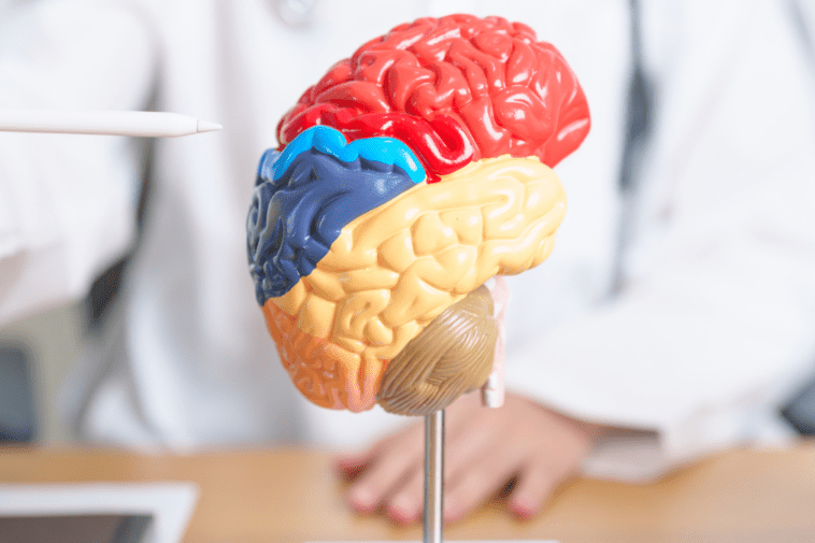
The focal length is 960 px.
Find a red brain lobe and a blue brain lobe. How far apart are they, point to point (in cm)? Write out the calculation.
Red brain lobe: at (451, 94), depth ≈ 36.0 cm
Blue brain lobe: at (317, 199), depth ≈ 34.7 cm
Gap across the image ≈ 6.4 cm
Depth gap = 36.0 - 34.7 = 1.3 cm
Straight-line distance = √(gap across the image² + depth gap²) = √(6.4² + 1.3²) = 6.5 cm
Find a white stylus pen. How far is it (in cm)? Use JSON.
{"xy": [63, 122], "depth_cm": 34.5}
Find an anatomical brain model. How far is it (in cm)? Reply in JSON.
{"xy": [410, 206], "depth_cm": 34.3}
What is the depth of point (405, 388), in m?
0.355
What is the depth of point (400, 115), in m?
0.357
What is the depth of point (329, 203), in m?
0.346
